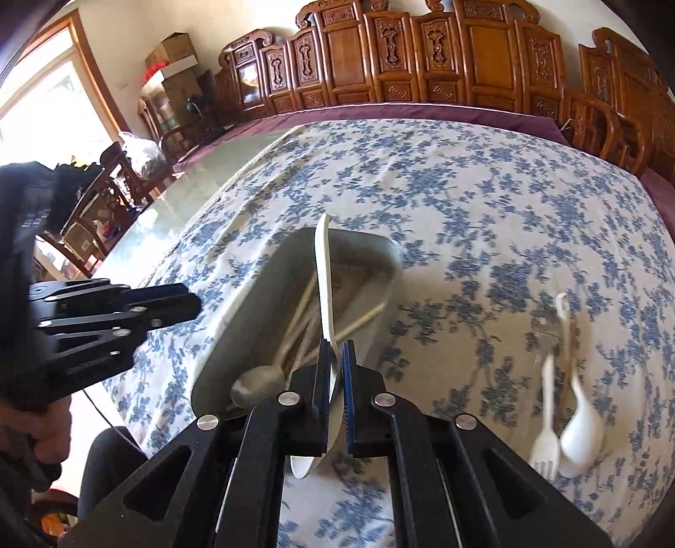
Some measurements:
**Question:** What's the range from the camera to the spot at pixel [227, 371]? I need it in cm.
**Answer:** 21.3 cm or so.

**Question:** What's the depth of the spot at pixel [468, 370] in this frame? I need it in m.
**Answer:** It's 0.189 m away.

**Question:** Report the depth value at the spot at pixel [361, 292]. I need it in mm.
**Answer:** Close to 262 mm.

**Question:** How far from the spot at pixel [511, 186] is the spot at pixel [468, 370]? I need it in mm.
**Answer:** They're about 294 mm apart.

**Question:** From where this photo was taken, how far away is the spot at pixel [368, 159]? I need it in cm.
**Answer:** 43.3 cm, roughly.

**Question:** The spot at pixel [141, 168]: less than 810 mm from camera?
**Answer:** Nope

